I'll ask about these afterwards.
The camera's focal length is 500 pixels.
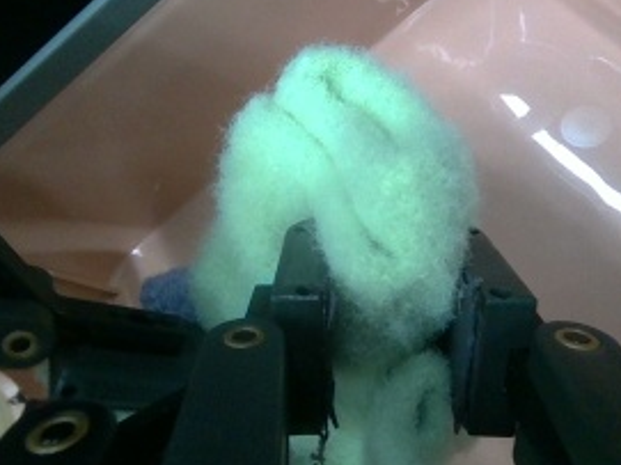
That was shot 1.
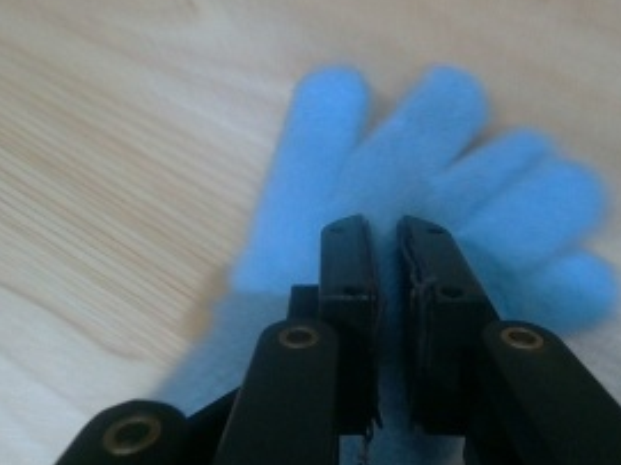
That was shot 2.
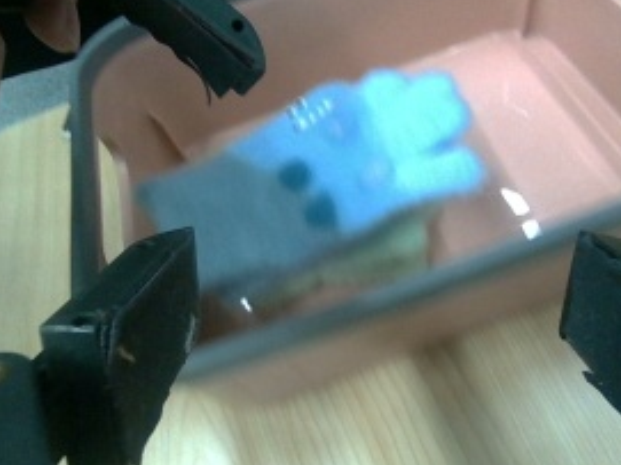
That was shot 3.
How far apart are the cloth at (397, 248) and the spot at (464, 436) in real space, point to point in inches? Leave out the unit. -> 3.2
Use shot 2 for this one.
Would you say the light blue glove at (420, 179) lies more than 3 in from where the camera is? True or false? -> True.
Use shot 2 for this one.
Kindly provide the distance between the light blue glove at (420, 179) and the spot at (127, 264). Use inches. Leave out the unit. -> 3.1
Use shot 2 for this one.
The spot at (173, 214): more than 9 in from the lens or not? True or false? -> False.
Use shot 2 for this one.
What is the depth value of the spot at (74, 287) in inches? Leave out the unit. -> 5.2
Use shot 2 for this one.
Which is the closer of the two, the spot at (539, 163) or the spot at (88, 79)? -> spot at (539, 163)
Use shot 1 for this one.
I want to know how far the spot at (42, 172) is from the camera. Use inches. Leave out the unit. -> 6.9
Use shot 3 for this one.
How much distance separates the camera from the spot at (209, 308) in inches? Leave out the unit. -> 9.8
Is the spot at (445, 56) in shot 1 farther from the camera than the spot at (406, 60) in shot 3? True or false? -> False.
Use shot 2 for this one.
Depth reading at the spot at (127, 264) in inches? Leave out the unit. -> 5.2
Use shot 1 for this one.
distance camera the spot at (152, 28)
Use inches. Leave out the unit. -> 6.2
